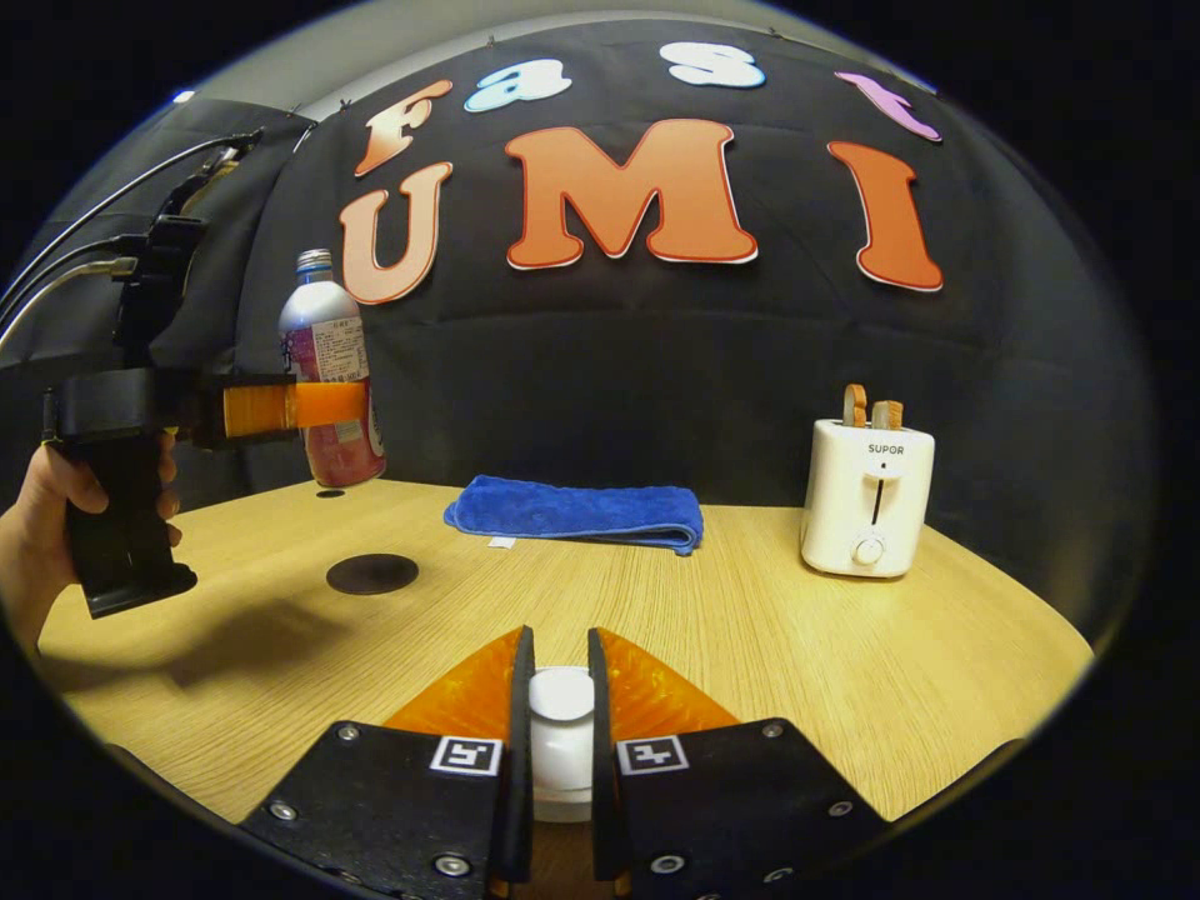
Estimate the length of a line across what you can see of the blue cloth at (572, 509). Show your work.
Real size ~ 33.2 cm
Endpoints: (459, 498), (702, 523)
Size in pixels = sqrt((702 - 459)**2 + (523 - 498)**2) = 244 px
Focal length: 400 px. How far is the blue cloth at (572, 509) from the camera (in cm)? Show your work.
Distance from the camera = focal length * real size / size in pixels = 400 * 33.2 / 244 = 54.4 cm
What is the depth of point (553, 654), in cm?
25.9
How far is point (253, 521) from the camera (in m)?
0.511
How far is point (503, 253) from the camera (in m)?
0.542
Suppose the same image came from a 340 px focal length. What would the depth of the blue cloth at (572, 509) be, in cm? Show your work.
Distance from the camera = focal length * real size / size in pixels = 340 * 33.2 / 244 = 46.3 cm
